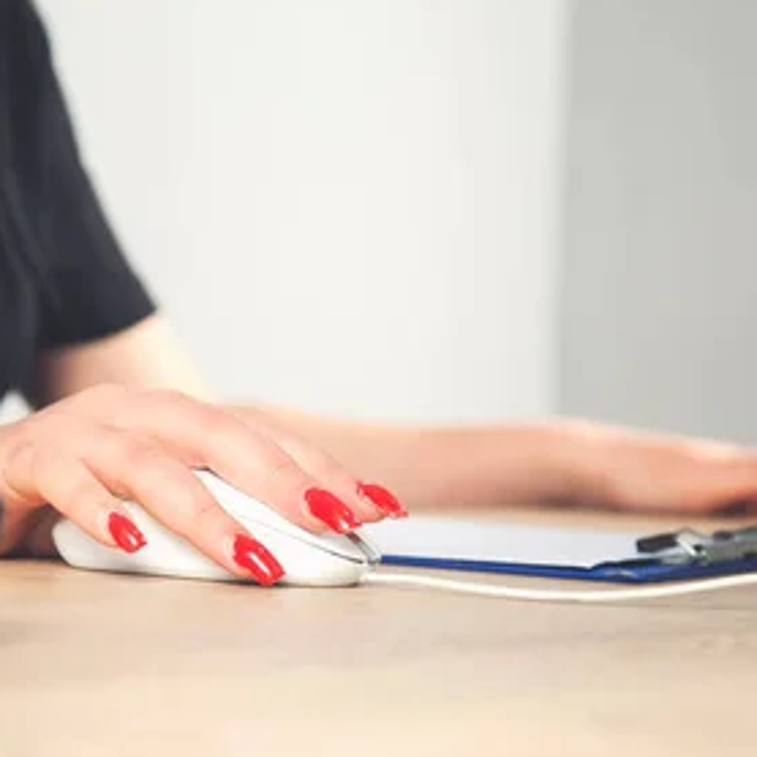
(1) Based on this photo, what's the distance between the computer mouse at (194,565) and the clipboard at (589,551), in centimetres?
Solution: Somewhere around 16.7 centimetres.
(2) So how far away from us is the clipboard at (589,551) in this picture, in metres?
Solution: That's 0.792 metres.
